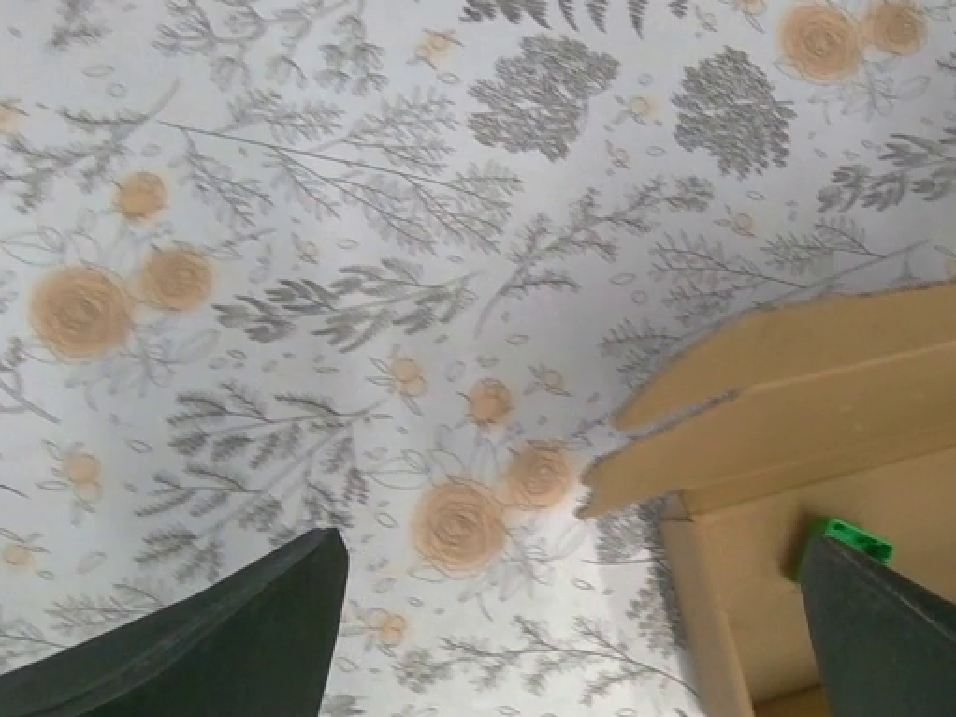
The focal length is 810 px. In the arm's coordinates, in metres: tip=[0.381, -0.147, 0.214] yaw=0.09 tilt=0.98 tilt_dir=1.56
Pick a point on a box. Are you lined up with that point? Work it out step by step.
Box: pixel (891, 420)
Spot straight below the gripper: (517, 534)
Error right in the picture: about 0.135 m
Error up in the picture: about 0.043 m
Picture right, in the arm's axes = (cos(yaw), sin(yaw)) = (cos(0.09), sin(0.09)) = (0.996, 0.090)
Picture up, in the arm's axes = (-sin(yaw), cos(yaw)) = (-0.090, 0.996)
Move = error right * picture right + error up * picture up = 0.135 * (0.996, 0.090) + 0.043 * (-0.090, 0.996) = (0.131, 0.055) m
Target = tip + move = (0.381, -0.147) + (0.131, 0.055) = (0.512, -0.092) m
Length of the move = sqrt(0.131^2 + 0.055^2) = 0.142 m
Lined up (within 0.02 m)? 0.142 >= 0.02, so no
